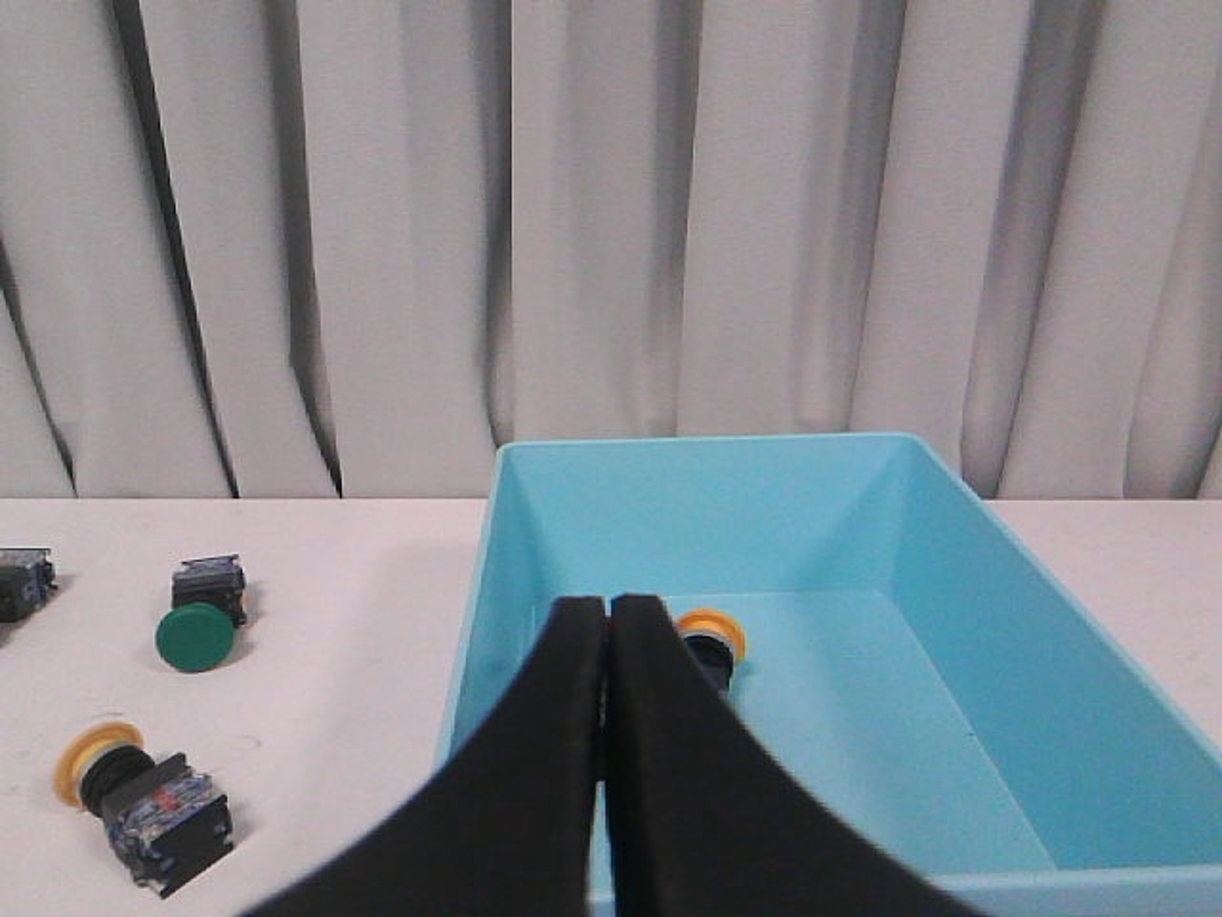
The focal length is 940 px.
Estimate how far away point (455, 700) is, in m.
0.322
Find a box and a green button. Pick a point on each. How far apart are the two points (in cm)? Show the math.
Box: pixel (930, 686), depth ≈ 47.7 cm
Green button: pixel (197, 631), depth ≈ 49.5 cm
Offset across the image ≈ 37.8 cm
Depth offset = 49.5 − 47.7 = 1.8 cm
Straight-line distance = √(offset across the image² + depth offset²) = √(37.8² + 1.8²) = 37.8 cm
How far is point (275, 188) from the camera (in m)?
0.609
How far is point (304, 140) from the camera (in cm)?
60.5
